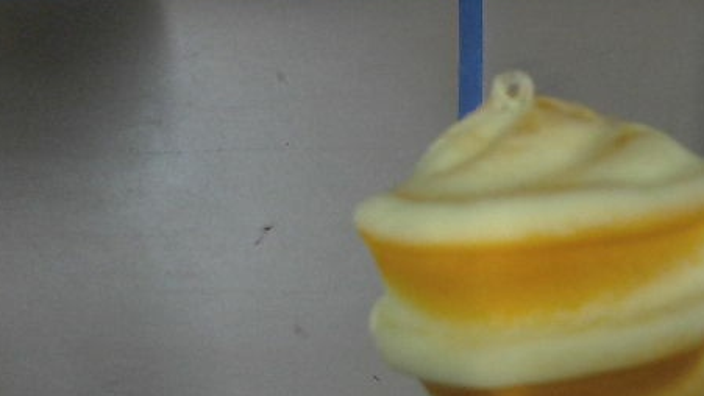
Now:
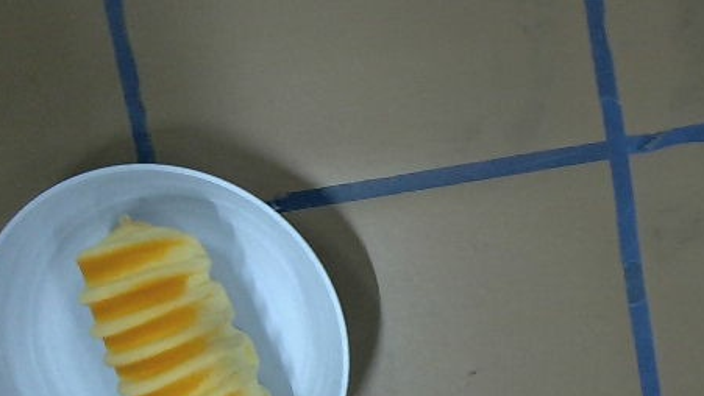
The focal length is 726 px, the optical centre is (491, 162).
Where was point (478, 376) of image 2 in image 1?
[270, 231]
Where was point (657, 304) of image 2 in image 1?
hidden
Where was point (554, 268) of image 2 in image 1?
[375, 115]
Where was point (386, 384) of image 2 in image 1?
[157, 226]
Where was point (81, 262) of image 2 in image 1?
out of view
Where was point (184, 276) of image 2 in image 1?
out of view
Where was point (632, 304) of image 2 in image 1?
hidden
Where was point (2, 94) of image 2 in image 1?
out of view
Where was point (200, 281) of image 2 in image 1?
out of view
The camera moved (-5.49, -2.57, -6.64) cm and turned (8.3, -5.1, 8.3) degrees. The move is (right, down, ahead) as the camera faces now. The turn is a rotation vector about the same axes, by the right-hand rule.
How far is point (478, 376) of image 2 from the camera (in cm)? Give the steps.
Match in image 1: (270, 231)
Lens distortion: small
Without the rotation = (270, 231) rotated by (-8.3, 5.1, -8.3) degrees = (354, 363)
Shift in x = 354 - 478 = -124 px
Pixels from centre = 354 - 491 = -137 px
Depth = (focal length × move right - pixels from centre × move ahead) / shift = (726 × (-5.49) - (-137) × (-6.64)) / (-124) = (-3985.74 - 909.68) / (-124) = -4895.42 / (-124) = 39.5 cm
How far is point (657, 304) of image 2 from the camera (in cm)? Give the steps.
Match in image 1: hidden, so can't triangulate
Depth ≈ 38.5 cm
